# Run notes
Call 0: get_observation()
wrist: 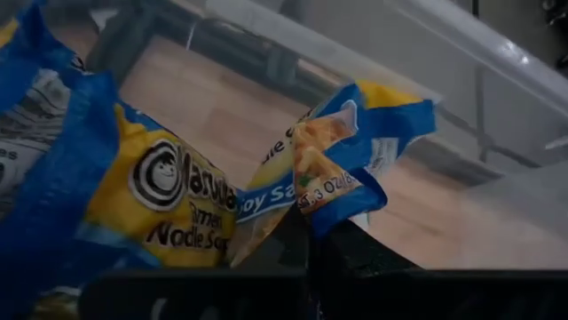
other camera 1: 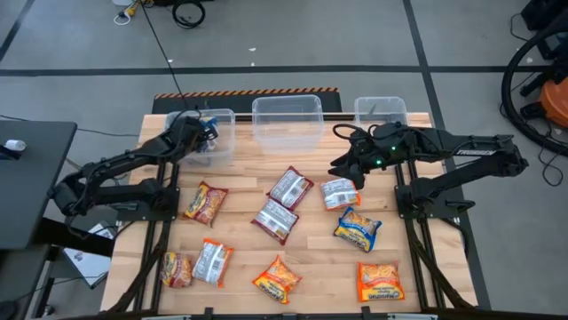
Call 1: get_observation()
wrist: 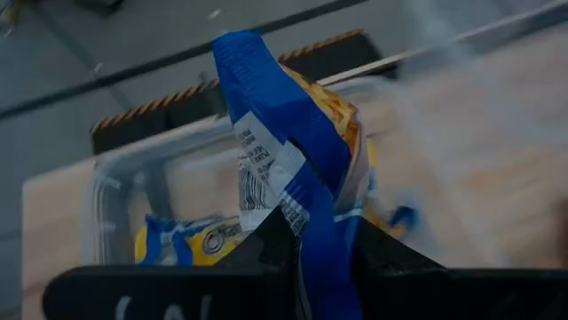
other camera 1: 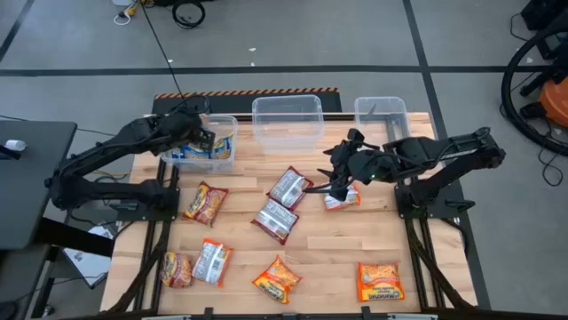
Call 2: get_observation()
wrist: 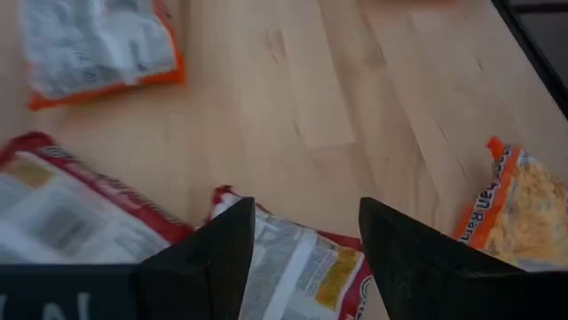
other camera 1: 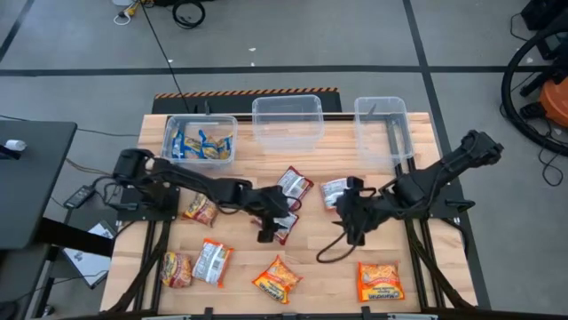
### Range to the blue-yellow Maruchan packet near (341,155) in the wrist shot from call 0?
Approx. 95 millimetres

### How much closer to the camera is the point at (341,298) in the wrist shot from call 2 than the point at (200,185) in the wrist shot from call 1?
192 millimetres

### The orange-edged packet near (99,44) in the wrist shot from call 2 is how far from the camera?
Approx. 203 millimetres

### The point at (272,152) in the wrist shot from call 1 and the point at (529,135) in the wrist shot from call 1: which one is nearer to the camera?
The point at (272,152) in the wrist shot from call 1

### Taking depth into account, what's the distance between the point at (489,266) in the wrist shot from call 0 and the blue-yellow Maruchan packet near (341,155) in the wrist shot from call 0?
Approx. 283 millimetres

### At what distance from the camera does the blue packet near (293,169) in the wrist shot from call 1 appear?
Approx. 82 millimetres

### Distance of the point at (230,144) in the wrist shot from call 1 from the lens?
Approx. 370 millimetres

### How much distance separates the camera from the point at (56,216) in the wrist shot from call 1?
Approx. 350 millimetres

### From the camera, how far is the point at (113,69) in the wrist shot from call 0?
Approx. 192 millimetres

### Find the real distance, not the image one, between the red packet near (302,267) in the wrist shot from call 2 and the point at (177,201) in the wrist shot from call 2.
Approx. 99 millimetres

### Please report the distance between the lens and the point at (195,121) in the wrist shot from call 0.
Approx. 205 millimetres

